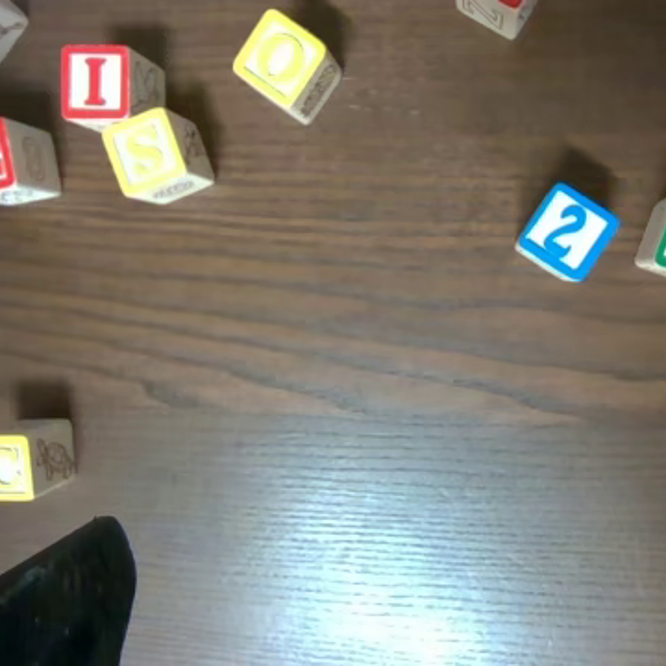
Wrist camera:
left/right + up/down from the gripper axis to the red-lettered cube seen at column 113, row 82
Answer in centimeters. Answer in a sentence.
Move the gripper 12.7 cm to the left and 6.2 cm up.
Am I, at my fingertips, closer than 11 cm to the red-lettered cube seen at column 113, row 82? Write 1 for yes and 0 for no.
0
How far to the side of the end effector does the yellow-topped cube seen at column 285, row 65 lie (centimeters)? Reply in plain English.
Roughly 5.4 cm to the left for the yellow-topped cube seen at column 285, row 65.
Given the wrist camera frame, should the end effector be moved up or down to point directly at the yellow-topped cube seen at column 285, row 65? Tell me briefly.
Shift up.
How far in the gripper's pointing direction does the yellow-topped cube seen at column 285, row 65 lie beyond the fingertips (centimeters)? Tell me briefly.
19.1 cm in the pointing direction.
